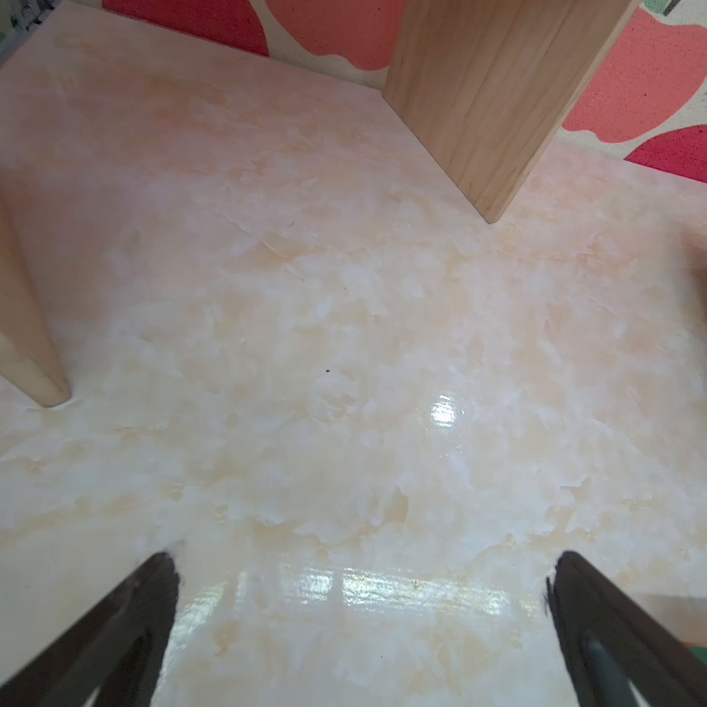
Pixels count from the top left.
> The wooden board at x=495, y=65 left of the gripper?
no
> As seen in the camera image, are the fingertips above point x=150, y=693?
yes
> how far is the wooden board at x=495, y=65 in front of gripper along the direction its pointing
0.336 metres
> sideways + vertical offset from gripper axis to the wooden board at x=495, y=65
right 0.107 metres; up 0.135 metres
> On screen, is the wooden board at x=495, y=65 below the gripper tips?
no
